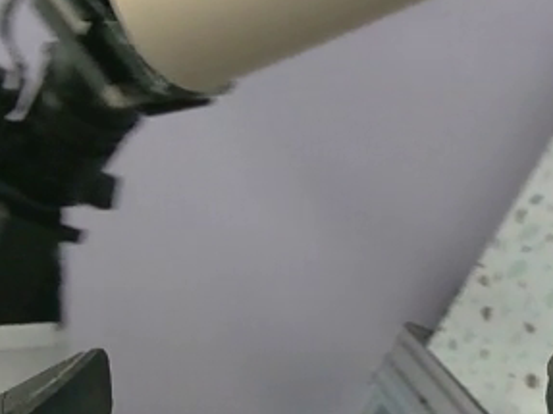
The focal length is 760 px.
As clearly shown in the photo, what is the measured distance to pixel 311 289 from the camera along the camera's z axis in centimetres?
88.9

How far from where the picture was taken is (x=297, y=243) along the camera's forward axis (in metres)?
0.865

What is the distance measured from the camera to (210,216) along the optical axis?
2.713 ft

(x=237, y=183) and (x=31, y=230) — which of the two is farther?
(x=237, y=183)

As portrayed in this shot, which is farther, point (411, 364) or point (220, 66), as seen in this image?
point (411, 364)

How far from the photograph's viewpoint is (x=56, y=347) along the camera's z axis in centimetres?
47.3

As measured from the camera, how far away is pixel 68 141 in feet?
1.388

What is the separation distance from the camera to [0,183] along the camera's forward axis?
431mm

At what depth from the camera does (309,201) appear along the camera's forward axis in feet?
2.795

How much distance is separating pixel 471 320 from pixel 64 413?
2.562 feet

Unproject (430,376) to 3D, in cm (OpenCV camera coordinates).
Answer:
(18.1, 19.9, 86.7)

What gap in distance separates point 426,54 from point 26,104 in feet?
1.693

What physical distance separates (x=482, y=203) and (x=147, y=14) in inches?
27.27

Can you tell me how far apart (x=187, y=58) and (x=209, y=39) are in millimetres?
14

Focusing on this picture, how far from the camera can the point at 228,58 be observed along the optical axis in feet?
0.982

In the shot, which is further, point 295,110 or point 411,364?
point 411,364

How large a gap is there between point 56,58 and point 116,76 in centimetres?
4.7

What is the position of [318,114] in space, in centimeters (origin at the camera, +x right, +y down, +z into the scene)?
(4.6, -9.8, 82.1)

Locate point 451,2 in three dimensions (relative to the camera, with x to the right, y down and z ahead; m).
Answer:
(0.188, -0.218, 0.819)

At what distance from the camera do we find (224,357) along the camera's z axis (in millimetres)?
888

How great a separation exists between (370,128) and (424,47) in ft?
0.341

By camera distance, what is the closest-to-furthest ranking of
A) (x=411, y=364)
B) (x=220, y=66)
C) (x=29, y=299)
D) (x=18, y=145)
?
1. (x=220, y=66)
2. (x=18, y=145)
3. (x=29, y=299)
4. (x=411, y=364)

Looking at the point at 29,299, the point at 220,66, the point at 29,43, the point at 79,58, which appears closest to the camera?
the point at 220,66
